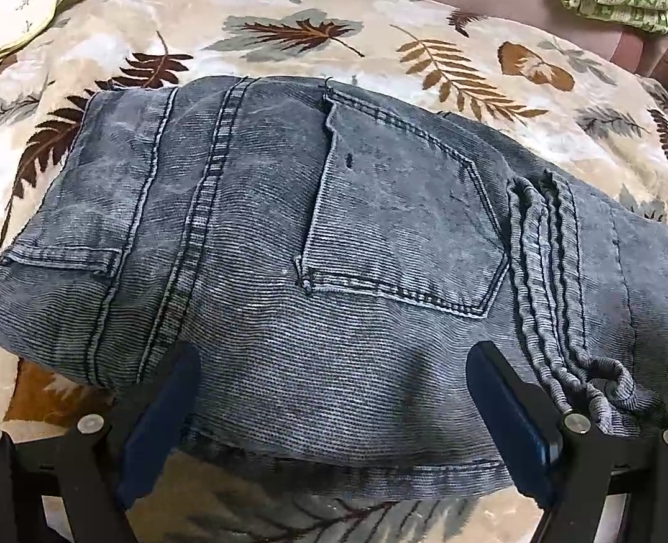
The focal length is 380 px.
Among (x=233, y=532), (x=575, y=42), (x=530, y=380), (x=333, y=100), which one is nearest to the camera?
(x=233, y=532)

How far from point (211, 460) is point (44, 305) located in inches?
3.60

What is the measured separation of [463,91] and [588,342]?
255 mm

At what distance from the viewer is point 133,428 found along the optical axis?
0.069 m

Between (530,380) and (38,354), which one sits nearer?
(38,354)

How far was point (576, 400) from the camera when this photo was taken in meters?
0.146

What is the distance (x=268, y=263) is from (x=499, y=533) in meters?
0.170

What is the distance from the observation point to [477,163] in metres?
0.214

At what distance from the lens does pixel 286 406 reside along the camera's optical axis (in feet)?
0.399

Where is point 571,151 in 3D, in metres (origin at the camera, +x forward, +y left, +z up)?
(0.291, -0.221, 0.107)

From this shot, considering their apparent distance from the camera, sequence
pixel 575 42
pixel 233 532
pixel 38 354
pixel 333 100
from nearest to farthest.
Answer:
pixel 38 354 < pixel 233 532 < pixel 333 100 < pixel 575 42

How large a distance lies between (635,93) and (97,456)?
2.565ft

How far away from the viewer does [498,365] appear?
9.6cm

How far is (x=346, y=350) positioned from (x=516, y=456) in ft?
0.240

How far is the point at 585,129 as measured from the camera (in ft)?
1.114

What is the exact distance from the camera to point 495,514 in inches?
5.75

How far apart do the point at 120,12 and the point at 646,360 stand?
0.481 m

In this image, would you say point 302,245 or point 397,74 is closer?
point 302,245

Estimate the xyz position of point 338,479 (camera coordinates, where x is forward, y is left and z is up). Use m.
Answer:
(0.142, -0.002, -0.086)

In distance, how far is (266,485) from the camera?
13.9 centimetres

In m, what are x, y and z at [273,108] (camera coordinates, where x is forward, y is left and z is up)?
(0.175, 0.030, 0.080)

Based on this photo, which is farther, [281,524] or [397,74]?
[397,74]

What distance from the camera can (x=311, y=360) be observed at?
131 mm
